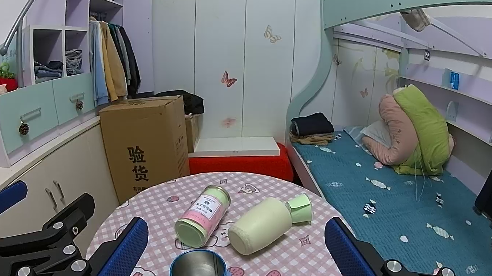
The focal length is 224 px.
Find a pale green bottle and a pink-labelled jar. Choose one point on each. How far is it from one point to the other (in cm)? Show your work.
Pale green bottle: pixel (265, 225), depth ~ 38.7 cm
Pink-labelled jar: pixel (202, 221), depth ~ 40.2 cm
Offset in the image plane ~ 11.6 cm
Depth offset = 40.2 - 38.7 = 1.5 cm
Total distance = sqrt(offset in the image plane**2 + depth offset**2) = sqrt(11.6**2 + 1.5**2) = 11.7 cm
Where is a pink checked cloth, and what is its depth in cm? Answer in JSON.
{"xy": [293, 270], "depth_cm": 35.6}
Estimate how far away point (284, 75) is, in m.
1.764
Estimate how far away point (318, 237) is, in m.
0.430
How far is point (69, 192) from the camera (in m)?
0.874
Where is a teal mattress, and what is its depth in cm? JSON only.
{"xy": [399, 206], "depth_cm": 92.4}
